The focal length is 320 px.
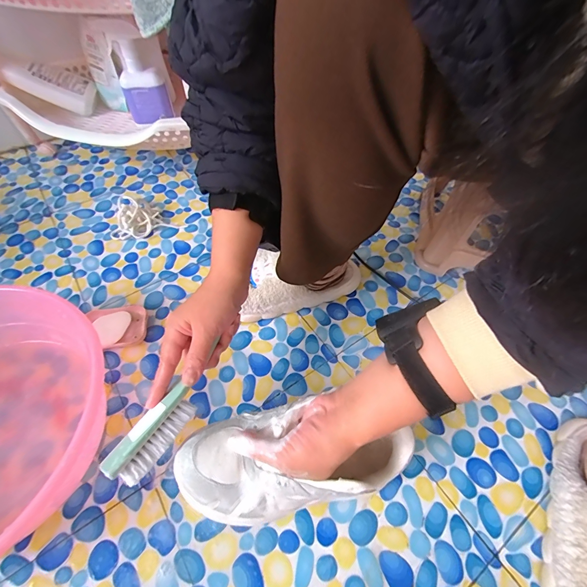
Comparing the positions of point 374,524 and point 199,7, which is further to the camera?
point 374,524

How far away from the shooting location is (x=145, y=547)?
0.363m

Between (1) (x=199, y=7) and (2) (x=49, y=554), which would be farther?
(2) (x=49, y=554)

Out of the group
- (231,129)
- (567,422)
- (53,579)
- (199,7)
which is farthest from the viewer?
(567,422)

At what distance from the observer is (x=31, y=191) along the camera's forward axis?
0.720m

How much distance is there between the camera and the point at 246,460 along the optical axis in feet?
1.000

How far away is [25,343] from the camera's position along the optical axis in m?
0.471

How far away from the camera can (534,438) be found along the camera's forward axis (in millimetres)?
437

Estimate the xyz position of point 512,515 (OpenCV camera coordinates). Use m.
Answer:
(0.273, 0.276, 0.392)

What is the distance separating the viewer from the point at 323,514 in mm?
386

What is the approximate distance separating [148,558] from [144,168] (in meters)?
0.761

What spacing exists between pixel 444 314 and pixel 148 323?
17.81 inches

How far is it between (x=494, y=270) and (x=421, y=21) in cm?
17.3

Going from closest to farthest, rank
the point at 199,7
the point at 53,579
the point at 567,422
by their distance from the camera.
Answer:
1. the point at 199,7
2. the point at 53,579
3. the point at 567,422

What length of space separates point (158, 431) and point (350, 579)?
0.275 metres

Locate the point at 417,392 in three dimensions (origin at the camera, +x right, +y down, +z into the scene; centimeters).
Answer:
(10.1, 8.1, 25.8)

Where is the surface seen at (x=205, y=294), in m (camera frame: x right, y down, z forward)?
(-0.093, 0.001, 0.333)

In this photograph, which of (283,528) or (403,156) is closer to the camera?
(403,156)

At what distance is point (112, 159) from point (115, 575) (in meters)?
0.829

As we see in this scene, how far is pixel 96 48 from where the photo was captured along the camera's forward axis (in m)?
0.670

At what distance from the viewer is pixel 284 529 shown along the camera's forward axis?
1.233 feet

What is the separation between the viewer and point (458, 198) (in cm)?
51.2

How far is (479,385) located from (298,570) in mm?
301
